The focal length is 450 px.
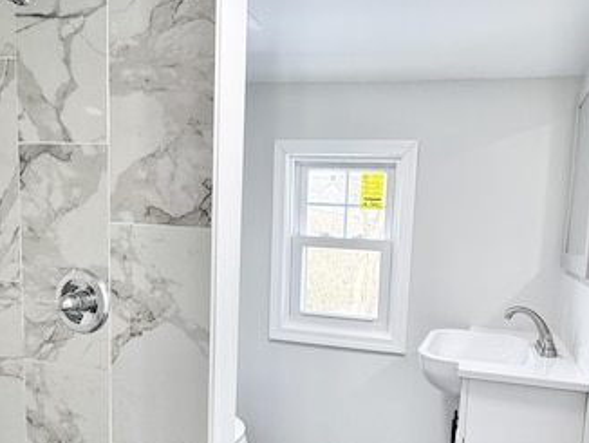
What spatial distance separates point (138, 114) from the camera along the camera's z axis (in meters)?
1.49

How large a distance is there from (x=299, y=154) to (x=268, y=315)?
2.95ft

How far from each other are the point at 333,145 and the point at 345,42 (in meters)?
0.57

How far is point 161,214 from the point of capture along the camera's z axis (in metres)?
1.46

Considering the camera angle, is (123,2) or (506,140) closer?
(123,2)

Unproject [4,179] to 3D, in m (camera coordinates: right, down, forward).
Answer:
(-0.90, -0.11, 1.67)

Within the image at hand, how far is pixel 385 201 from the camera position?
238cm

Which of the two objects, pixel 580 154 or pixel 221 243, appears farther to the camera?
pixel 580 154

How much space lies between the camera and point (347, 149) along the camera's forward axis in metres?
2.39

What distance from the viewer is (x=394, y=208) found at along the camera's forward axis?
2342mm

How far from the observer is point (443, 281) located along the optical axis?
85.1 inches

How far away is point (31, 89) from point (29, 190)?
0.31m

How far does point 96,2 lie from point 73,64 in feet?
0.63

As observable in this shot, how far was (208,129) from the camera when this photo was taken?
1.41 metres

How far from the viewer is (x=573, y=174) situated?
6.12 ft

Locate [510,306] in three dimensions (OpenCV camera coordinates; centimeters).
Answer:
(107, 42, 203)

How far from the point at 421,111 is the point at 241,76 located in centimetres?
111

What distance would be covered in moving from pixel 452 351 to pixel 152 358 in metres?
1.26

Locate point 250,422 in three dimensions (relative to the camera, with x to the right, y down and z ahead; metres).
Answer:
(-0.24, 1.18, 2.58)

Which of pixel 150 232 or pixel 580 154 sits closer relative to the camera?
pixel 150 232

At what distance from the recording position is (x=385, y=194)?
2.39m

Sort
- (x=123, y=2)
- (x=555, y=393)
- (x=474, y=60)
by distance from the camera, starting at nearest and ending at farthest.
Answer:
(x=555, y=393)
(x=123, y=2)
(x=474, y=60)

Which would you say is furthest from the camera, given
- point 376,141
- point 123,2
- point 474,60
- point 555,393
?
point 376,141
